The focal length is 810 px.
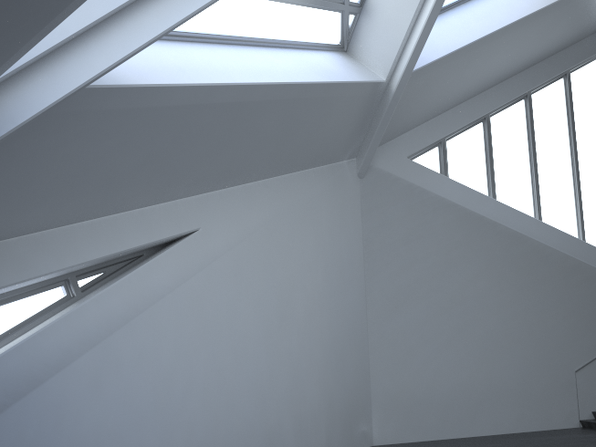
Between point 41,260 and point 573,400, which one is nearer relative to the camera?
point 41,260

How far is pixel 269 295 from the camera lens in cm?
1310

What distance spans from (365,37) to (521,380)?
8.29 m

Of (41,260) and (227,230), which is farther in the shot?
(227,230)

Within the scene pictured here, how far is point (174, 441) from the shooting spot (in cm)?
1039

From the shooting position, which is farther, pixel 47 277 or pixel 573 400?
pixel 573 400

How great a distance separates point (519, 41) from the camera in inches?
710

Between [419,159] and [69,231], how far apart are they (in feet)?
34.7

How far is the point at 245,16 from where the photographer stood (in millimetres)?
12085

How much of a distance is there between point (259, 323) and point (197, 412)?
85.5 inches

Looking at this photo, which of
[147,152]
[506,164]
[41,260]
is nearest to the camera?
[41,260]

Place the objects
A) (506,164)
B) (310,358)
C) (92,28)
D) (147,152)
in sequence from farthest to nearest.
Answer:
(506,164)
(310,358)
(147,152)
(92,28)

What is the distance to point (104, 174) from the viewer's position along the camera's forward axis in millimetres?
9560

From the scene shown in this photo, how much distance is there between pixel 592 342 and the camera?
18.6 metres

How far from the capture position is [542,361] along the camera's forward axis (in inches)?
710

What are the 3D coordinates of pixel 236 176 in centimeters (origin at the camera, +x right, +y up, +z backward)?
(-95, 73, -1271)

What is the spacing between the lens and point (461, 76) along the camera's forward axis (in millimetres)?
17503

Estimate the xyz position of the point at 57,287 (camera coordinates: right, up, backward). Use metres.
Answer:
(-2.91, -0.79, -9.98)

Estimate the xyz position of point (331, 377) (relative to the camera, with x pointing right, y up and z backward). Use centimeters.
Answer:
(62, -284, -1483)

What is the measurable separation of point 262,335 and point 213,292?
1.50 metres

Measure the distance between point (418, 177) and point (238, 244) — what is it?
655 cm

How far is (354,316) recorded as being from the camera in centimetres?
1613

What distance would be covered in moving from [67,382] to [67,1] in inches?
205
